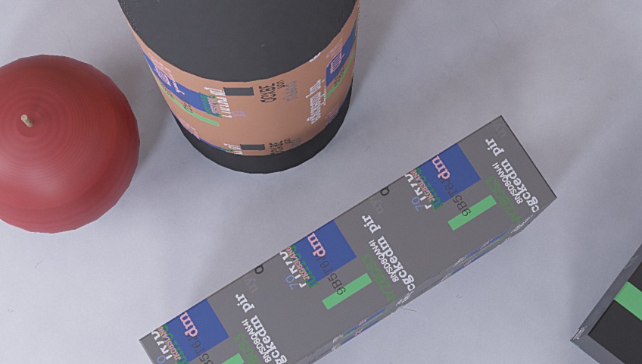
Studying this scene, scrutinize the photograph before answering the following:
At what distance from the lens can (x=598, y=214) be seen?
1.828 feet

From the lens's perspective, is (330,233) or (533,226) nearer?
(330,233)

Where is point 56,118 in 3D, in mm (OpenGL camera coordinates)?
(-110, 26, -492)

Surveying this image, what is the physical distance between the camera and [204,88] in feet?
1.386

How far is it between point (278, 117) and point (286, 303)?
0.073 m

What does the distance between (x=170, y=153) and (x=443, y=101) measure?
132 mm

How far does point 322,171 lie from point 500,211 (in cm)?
11.6

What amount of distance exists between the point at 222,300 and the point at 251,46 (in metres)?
0.128

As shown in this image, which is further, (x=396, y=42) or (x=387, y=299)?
(x=396, y=42)

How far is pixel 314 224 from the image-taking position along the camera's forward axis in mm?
556

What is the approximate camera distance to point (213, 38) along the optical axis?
1.188 ft

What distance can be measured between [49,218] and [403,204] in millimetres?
152

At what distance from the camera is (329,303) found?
1.519ft

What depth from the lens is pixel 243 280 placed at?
0.465 m

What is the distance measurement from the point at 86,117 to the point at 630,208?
0.254 m

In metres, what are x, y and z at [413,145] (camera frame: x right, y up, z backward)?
(0.044, 0.017, -0.564)

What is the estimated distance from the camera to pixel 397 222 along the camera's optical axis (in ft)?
1.539

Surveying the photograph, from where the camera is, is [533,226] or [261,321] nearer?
[261,321]

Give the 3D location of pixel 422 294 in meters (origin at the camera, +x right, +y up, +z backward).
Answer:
(0.047, -0.052, -0.550)

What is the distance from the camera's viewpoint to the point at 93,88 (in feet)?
1.659

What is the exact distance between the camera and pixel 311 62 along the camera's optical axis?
0.414 meters
